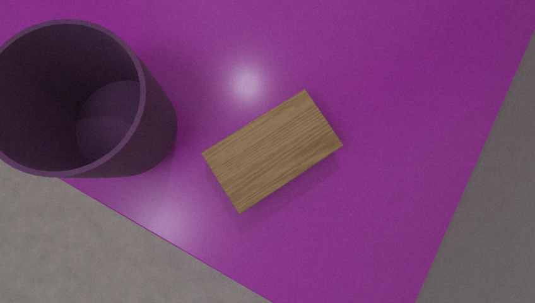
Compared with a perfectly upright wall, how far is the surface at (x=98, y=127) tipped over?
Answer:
90°
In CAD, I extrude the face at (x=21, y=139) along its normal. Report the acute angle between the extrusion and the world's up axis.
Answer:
89°
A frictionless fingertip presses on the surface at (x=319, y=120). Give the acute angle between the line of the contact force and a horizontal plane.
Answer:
90°
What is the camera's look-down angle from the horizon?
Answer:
82°
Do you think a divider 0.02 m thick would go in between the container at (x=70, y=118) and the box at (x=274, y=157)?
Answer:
Yes
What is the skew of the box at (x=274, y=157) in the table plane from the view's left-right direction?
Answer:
33°
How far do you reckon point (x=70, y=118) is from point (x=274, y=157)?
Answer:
0.25 m
